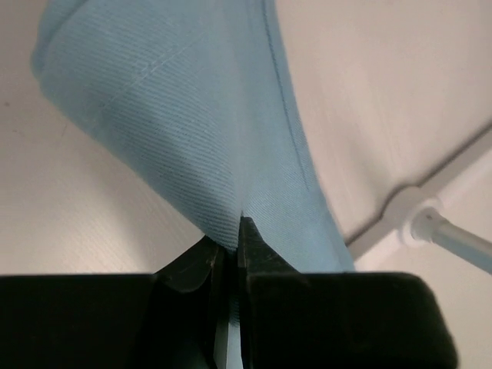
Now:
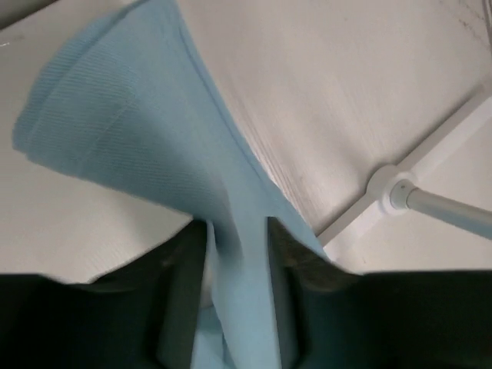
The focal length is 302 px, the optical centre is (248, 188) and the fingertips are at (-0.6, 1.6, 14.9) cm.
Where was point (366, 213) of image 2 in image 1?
[381, 242]
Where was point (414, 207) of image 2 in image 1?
[438, 241]
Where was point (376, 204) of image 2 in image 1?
[394, 232]
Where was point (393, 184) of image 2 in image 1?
[417, 212]
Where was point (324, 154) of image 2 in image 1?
[341, 170]
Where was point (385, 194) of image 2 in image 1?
[406, 223]
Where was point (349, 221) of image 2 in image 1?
[361, 250]
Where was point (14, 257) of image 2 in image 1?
out of view
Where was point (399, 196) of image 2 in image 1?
[423, 227]
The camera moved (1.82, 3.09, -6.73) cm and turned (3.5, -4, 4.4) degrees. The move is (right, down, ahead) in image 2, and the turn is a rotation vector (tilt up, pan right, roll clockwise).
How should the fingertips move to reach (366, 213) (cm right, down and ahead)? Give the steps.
Match in image 1: (381, 242)
Lens distortion: small
With the camera's turn undone = (381, 242) rotated by (-3.5, 4, -4.4) degrees = (414, 252)
Disparity in x = 414 − 366 = 48 px
Pixels from centre = 414 − 248 = 166 px
Depth = (focal length × move right − pixels from centre × move ahead) / disparity = (302 × 1.82 − 166 × (-6.73)) / 48 = (549.64 − (-1117.18)) / 48 = 1666.82 / 48 = 34.7 cm
Right of the camera = (x − centre x) × depth / focal length = (366 − 248) × 34.7 / 302 = 13.6 cm
Down from the camera = (y − centre y) × depth / focal length = (213 − 188) × 34.7 / 302 = 2.9 cm
From the fingertips = (right, down, depth) − fingertips = (13.6, 2.9, 34.7) − (-0.6, 1.6, 14.9) = (14.2, 1.3, 19.8) cm
Would the fingertips close on that exact spot? no
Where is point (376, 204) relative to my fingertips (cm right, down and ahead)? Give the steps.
Match in image 1: (394, 232)
Lens distortion: small
With the camera's turn undone = (394, 232) rotated by (-3.5, 4, -4.4) degrees = (426, 240)
Disparity in x = 426 − 376 = 50 px
Pixels from centre = 426 − 248 = 178 px
Depth = (focal length × move right − pixels from centre × move ahead) / disparity = (302 × 1.82 − 178 × (-6.73)) / 50 = (549.64 − (-1197.94)) / 50 = 1747.58 / 50 = 35.0 cm
Right of the camera ≈ 15.0 cm
Down from the camera ≈ 1.8 cm
From the fingertips = (right, down, depth) − fingertips = (15.0, 1.8, 35.0) − (-0.6, 1.6, 14.9) = (15.6, 0.2, 20.1) cm
Would the fingertips close on that exact spot? no
